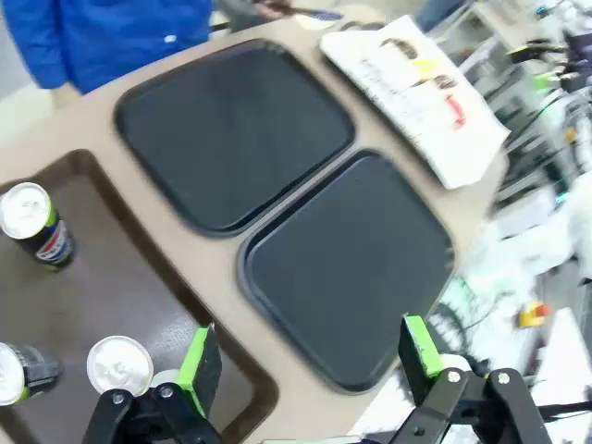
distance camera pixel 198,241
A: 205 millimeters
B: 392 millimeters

B

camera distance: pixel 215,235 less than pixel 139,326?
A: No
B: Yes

A

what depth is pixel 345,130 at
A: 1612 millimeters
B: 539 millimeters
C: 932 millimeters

B

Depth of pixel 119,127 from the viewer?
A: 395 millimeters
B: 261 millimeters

A

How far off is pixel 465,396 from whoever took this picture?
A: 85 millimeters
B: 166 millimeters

A

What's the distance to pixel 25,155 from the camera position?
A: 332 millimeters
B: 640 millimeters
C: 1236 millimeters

A

